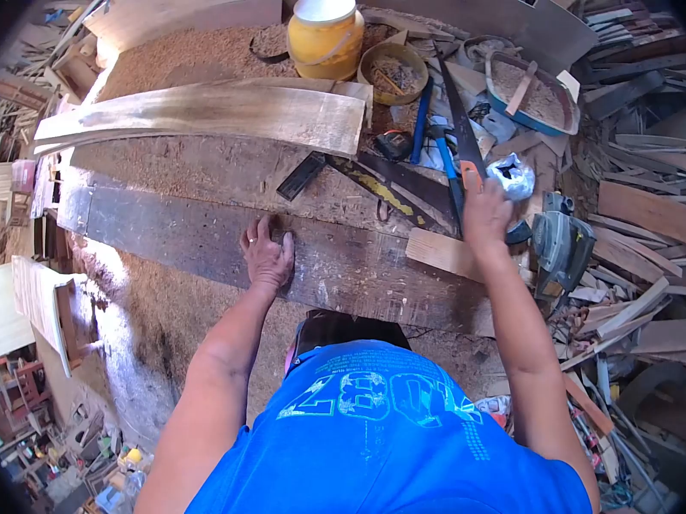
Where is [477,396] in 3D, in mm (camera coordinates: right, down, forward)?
(790, 830, 1256)

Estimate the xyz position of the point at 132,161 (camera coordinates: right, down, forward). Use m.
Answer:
(-0.648, -0.293, 0.575)

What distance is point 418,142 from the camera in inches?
20.54

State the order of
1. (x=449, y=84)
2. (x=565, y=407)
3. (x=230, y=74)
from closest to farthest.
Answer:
(x=565, y=407)
(x=449, y=84)
(x=230, y=74)

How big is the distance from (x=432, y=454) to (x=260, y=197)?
56.3 cm

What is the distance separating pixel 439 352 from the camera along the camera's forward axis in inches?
50.69

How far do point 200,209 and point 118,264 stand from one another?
1.469 metres

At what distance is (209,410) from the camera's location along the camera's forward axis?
0.212 metres

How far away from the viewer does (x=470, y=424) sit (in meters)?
0.204

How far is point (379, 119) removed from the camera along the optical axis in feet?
1.833

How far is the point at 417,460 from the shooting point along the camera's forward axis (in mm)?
158

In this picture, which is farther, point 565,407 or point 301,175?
point 301,175

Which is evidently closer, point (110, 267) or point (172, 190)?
point (172, 190)

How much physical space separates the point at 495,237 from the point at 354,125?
1.025 feet

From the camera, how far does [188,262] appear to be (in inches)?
22.48

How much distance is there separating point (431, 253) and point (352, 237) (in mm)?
169

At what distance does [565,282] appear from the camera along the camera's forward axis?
0.425 m

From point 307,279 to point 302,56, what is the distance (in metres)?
0.493

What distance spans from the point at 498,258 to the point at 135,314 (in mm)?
2042

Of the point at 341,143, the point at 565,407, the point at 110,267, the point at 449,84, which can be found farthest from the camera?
the point at 110,267

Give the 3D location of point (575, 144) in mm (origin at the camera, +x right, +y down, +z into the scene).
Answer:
(1575, -783, 1145)

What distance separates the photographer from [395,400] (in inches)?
9.36

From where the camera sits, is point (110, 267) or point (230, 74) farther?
point (110, 267)
